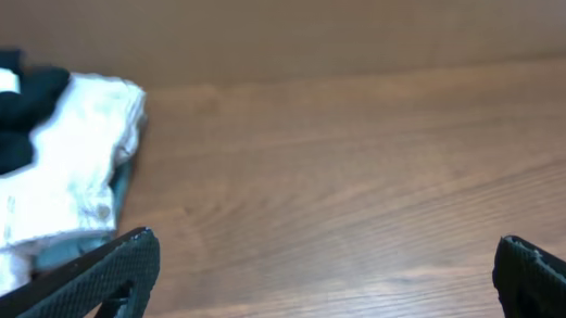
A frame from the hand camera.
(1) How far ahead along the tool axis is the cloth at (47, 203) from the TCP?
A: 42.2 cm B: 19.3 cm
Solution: B
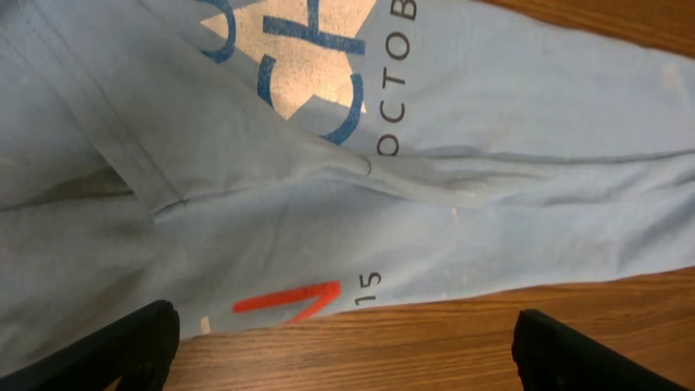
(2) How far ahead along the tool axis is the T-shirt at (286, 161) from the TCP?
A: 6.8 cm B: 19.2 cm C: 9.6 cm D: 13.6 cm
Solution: C
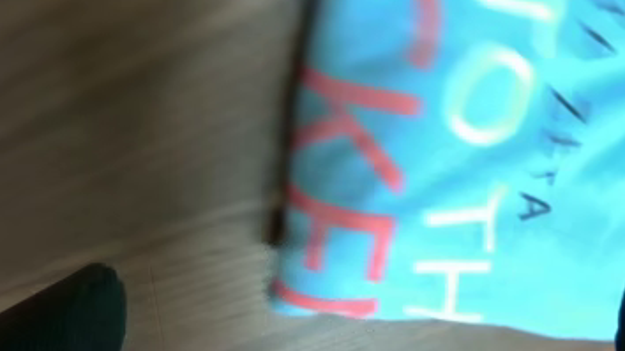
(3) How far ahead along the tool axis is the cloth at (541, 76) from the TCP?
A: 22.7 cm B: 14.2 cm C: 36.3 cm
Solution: B
